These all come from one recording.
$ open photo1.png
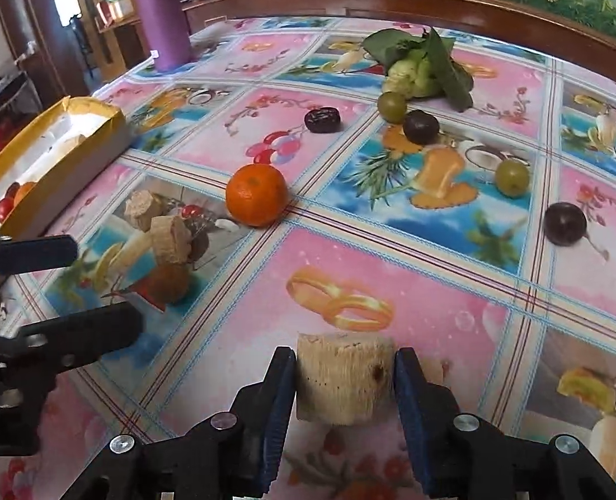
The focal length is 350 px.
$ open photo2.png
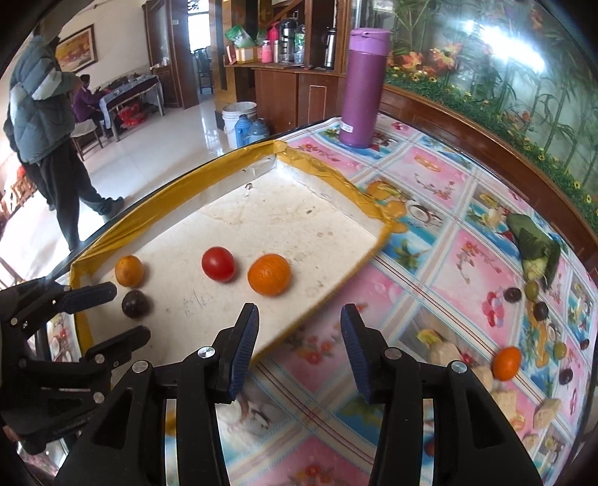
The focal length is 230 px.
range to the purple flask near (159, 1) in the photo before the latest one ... 356 millimeters
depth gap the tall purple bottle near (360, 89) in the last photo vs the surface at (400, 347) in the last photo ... 118 millimeters
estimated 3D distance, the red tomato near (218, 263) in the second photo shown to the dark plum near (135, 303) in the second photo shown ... 89 millimeters
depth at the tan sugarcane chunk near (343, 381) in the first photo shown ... 105 millimeters
